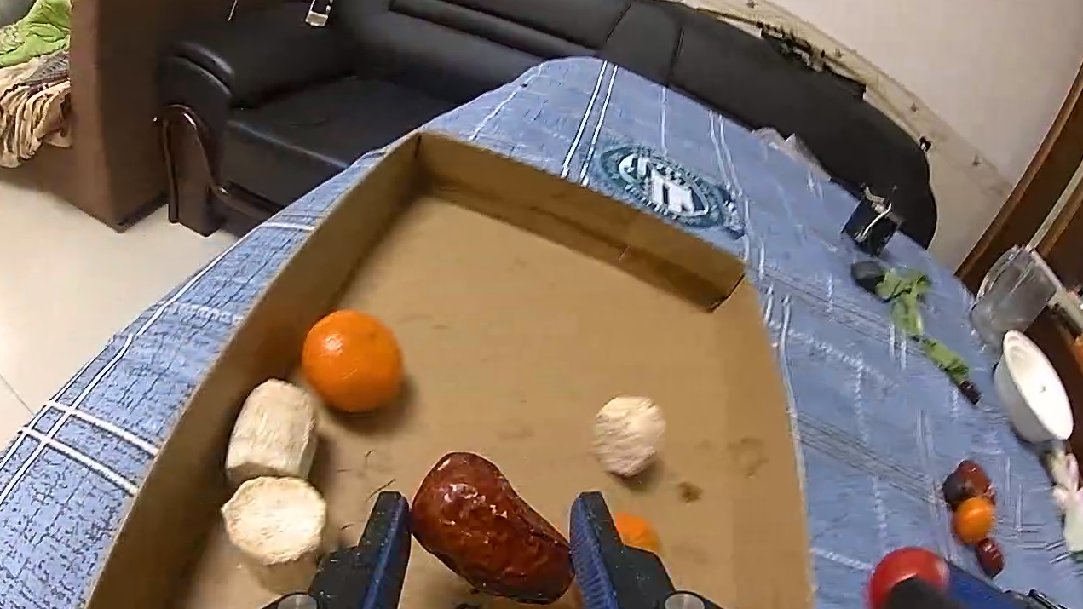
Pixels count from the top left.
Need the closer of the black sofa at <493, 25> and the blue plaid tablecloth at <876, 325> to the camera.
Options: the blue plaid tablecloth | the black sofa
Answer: the blue plaid tablecloth
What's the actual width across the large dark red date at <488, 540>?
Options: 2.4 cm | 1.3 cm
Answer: 2.4 cm
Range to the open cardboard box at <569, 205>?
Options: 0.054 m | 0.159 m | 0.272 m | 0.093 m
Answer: 0.272 m
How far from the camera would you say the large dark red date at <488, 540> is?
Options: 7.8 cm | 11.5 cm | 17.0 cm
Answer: 11.5 cm
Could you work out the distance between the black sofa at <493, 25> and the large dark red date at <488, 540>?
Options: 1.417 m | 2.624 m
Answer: 1.417 m
